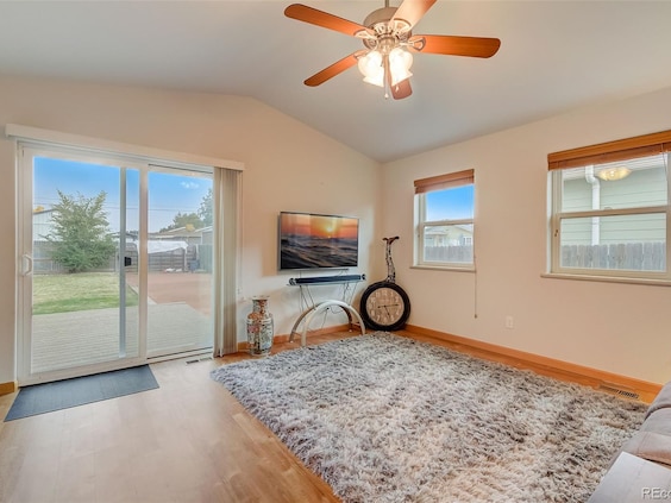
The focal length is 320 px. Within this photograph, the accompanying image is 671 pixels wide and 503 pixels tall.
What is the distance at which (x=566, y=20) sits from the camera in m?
2.08

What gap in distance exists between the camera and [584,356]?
9.50 ft

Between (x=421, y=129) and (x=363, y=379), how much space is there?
2785 mm

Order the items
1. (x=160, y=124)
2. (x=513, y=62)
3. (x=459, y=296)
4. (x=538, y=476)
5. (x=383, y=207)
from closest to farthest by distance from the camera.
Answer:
(x=538, y=476)
(x=513, y=62)
(x=160, y=124)
(x=459, y=296)
(x=383, y=207)

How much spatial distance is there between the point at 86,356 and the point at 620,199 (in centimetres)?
496

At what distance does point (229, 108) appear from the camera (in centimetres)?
352

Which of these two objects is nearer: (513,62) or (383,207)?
(513,62)

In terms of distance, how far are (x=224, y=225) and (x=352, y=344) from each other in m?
1.96

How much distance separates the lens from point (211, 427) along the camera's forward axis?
2053 millimetres

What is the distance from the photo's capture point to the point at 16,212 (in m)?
2.55

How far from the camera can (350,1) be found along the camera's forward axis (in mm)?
2165

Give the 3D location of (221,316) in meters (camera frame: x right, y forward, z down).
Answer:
(-1.21, 3.42, 0.69)

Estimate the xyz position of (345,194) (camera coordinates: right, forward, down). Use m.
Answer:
(0.14, 4.53, -0.81)

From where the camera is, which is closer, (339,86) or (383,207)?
(339,86)

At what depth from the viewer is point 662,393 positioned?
4.67 feet

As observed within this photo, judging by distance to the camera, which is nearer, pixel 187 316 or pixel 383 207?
pixel 187 316

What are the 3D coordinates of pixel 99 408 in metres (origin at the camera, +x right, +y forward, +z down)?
(-1.68, 2.30, 1.11)

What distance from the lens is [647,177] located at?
266cm

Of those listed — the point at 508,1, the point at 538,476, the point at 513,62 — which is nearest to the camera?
the point at 538,476

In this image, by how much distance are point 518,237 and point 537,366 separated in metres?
1.29

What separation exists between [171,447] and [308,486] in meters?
0.85

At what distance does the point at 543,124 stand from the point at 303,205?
2711 millimetres

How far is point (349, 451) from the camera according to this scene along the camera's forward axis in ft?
5.79
